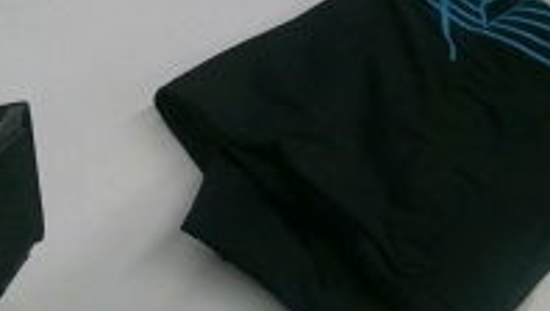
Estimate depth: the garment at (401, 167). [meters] In this image, the depth of the garment at (401, 167) is roughly 0.250 meters.
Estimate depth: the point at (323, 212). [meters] In this image, the depth of the point at (323, 212) is roughly 0.227 meters.
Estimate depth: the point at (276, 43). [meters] In this image, the depth of the point at (276, 43) is roughly 0.297 meters.
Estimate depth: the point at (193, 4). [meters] In this image, the depth of the point at (193, 4) is roughly 0.343 meters.
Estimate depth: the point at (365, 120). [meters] In this image, the depth of the point at (365, 120) is roughly 0.260 meters.
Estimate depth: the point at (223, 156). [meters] In this image, the depth of the point at (223, 156) is roughly 0.251 meters.
